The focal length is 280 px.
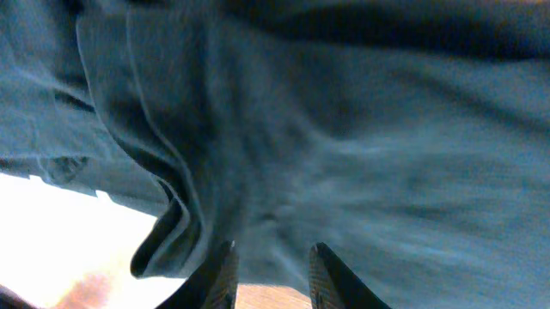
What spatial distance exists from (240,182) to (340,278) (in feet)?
0.324

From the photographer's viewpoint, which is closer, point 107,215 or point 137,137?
point 137,137

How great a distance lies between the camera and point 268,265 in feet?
0.611

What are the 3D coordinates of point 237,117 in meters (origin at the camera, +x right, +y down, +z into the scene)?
(-0.018, -0.018, 0.142)

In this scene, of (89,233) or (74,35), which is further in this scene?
(89,233)

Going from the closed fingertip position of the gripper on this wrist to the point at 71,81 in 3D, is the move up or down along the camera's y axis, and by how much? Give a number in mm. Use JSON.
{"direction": "up", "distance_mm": 76}

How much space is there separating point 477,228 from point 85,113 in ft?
0.759

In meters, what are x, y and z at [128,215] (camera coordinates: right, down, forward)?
(-0.121, 0.052, 0.233)

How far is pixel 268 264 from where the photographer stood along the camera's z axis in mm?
186

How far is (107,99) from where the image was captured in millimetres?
152

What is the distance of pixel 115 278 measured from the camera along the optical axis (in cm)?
27.9

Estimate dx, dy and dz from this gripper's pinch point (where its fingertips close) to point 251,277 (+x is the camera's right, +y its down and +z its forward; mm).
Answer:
(-15, 52, 100)

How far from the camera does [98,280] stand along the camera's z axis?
291mm

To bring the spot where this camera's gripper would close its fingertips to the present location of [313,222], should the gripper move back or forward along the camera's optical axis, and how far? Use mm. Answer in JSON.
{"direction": "forward", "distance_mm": 69}

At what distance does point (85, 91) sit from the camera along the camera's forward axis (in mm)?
161

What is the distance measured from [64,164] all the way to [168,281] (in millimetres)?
132

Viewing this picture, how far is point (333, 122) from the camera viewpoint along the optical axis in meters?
0.127

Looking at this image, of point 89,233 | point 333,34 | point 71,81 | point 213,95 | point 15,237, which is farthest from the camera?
point 15,237

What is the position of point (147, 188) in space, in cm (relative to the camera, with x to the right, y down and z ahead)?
(-9.2, 2.6, 20.5)

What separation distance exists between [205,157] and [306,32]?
83mm

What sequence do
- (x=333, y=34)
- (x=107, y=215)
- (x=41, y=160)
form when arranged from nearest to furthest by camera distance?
(x=333, y=34), (x=41, y=160), (x=107, y=215)

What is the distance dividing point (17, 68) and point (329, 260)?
0.674 ft

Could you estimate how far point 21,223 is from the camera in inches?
11.78

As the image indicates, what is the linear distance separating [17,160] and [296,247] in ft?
0.785

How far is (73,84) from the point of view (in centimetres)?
16.1

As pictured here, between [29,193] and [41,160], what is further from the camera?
[29,193]

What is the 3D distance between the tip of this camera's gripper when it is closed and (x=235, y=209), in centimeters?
7.6
